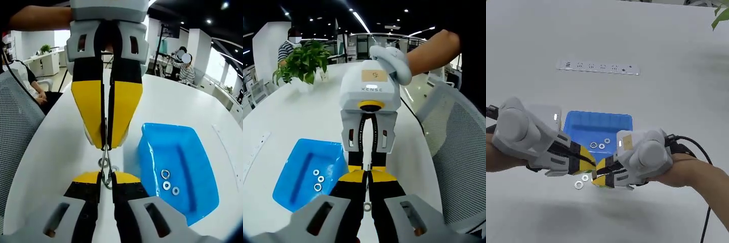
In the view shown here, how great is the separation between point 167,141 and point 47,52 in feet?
13.072

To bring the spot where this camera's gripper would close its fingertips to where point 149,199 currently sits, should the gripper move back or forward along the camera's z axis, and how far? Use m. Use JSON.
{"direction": "back", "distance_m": 0.067}

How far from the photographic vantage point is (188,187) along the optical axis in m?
0.141

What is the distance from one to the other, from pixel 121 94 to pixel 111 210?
146mm

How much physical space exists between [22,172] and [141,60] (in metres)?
0.234

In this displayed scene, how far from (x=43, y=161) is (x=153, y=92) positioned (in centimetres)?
42.6

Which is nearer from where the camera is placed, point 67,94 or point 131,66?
point 131,66

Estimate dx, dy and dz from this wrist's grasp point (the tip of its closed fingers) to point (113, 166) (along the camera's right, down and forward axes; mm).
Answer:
(2, 9, 41)

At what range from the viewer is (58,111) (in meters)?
0.244

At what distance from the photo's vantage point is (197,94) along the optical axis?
1.892 feet

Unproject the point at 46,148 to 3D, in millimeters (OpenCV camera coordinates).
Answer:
(-140, 51, 160)

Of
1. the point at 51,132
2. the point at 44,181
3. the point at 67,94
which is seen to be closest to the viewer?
the point at 44,181

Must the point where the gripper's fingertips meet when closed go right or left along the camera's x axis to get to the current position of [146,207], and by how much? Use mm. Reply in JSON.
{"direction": "right", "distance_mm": 31}

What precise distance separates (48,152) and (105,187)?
0.390 feet

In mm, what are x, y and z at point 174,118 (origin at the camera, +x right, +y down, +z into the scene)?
(163, -11, 301)

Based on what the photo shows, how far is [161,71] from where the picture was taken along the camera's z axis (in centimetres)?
198.5

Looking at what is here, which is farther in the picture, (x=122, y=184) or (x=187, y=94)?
(x=187, y=94)

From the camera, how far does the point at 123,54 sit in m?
0.075

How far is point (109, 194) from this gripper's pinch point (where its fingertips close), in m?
0.041

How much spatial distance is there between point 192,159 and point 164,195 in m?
0.091

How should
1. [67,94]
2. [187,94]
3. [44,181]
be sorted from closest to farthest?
1. [44,181]
2. [67,94]
3. [187,94]

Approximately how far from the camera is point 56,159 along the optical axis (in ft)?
0.493

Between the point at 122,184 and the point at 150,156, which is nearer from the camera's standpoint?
the point at 122,184

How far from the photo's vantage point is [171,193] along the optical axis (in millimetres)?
134

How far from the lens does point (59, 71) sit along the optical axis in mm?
2826

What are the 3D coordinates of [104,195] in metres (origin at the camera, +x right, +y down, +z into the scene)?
(-0.022, 0.106, 0.125)

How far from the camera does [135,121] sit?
0.852ft
